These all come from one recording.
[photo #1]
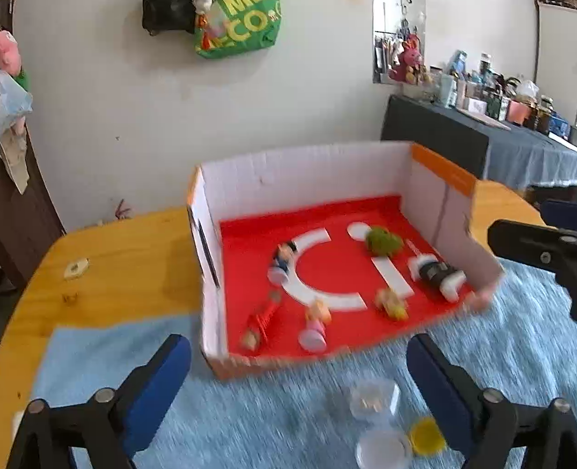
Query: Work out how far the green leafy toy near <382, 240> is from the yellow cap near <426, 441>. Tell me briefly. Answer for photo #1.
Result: Just about 22.7 cm.
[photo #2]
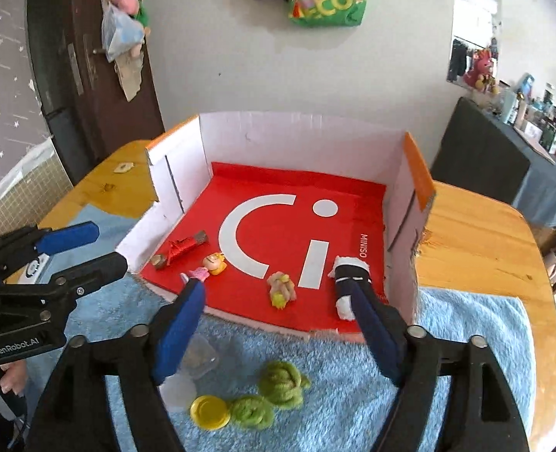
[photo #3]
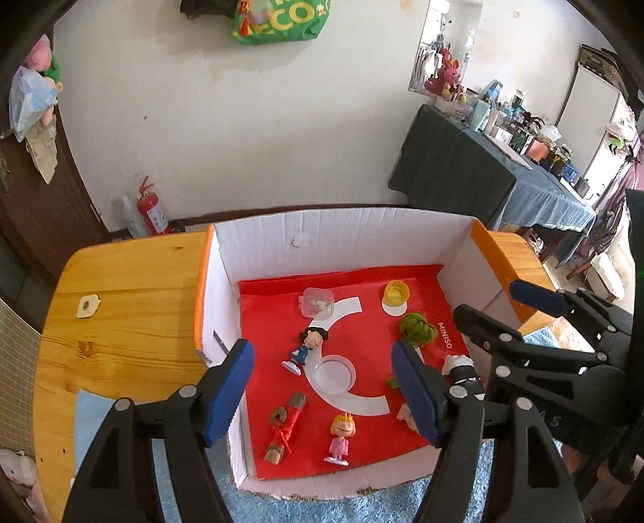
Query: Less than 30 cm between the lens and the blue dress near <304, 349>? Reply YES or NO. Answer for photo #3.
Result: YES
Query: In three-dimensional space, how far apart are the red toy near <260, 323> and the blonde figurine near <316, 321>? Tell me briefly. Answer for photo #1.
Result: ~5.0 cm
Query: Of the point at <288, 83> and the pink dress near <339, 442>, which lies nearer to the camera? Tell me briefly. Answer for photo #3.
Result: The pink dress near <339, 442>, by the look of it.
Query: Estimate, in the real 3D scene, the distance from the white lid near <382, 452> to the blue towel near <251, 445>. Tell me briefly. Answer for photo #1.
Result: roughly 9.8 cm
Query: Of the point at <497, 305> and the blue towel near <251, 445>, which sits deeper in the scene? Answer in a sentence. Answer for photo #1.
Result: My answer is the point at <497, 305>.
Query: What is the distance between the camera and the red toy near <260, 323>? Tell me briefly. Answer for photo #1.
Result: About 24.6 cm from the camera.
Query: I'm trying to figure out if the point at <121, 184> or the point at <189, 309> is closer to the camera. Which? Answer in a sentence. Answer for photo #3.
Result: The point at <189, 309> is nearer the lens.
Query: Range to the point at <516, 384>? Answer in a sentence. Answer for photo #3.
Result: Its depth is about 7.9 cm.
